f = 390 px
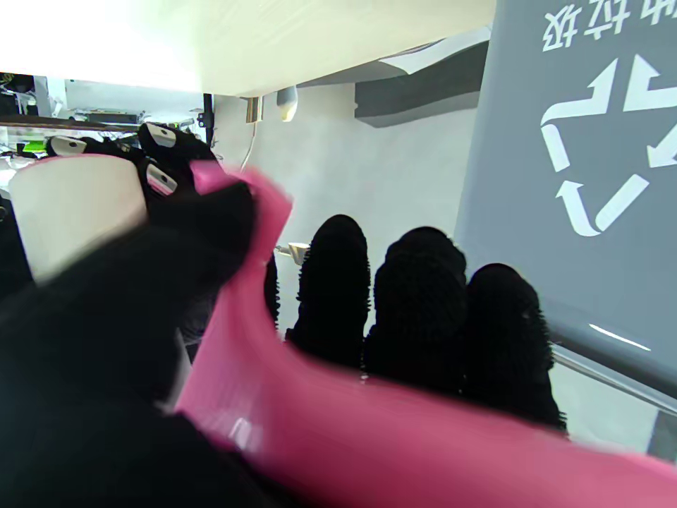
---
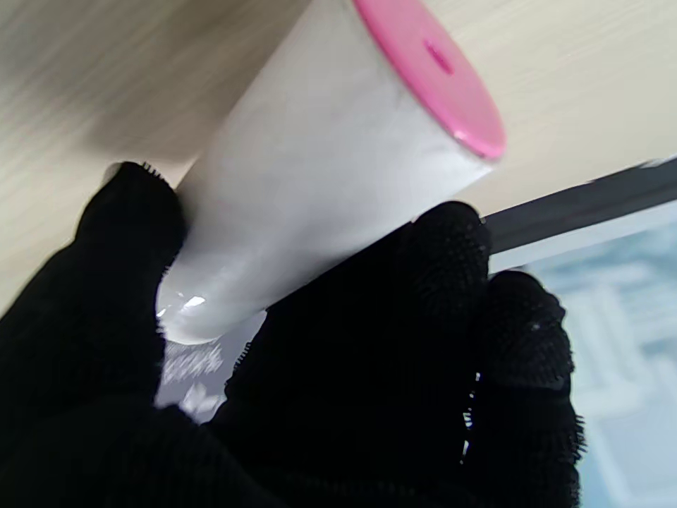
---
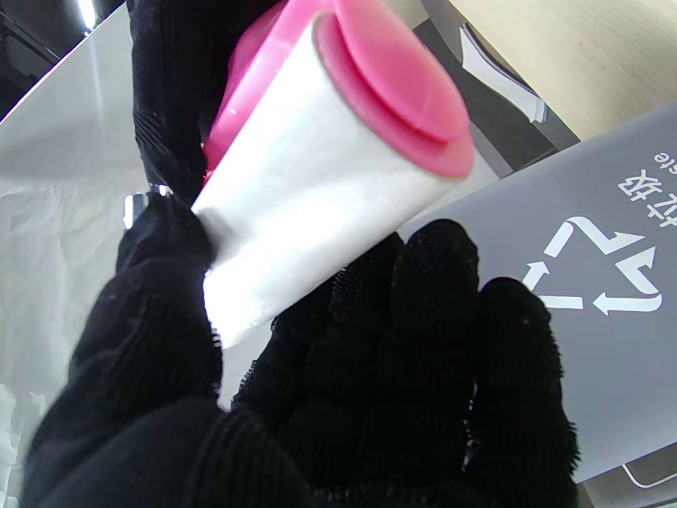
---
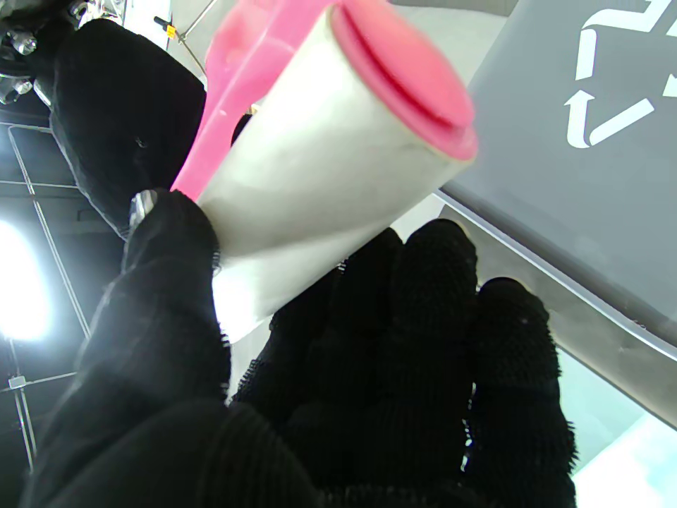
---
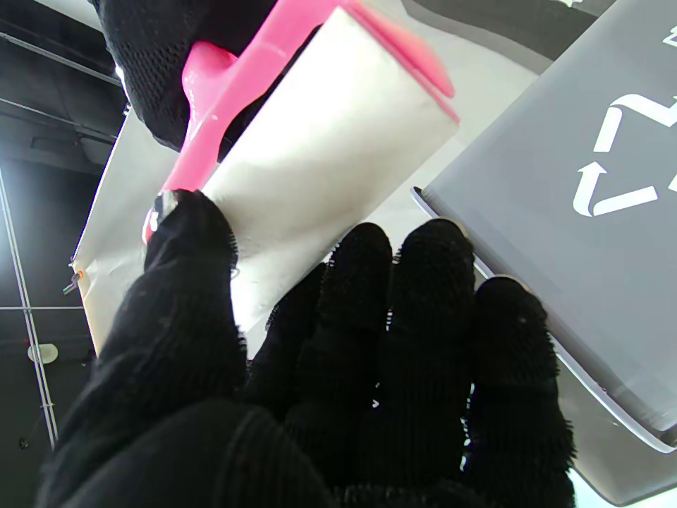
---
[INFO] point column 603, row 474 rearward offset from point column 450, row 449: 32 cm
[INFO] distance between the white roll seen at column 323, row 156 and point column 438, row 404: 7 cm
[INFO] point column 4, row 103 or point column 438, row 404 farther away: Point column 4, row 103
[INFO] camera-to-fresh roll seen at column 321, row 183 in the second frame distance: 8 cm
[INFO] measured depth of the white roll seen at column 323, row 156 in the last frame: 9 cm
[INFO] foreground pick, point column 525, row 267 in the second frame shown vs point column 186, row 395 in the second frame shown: Point column 186, row 395 in the second frame shown
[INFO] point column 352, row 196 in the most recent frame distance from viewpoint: 10 cm
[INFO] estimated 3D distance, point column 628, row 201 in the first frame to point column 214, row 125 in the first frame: 99 cm
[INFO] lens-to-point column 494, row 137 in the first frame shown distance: 27 cm
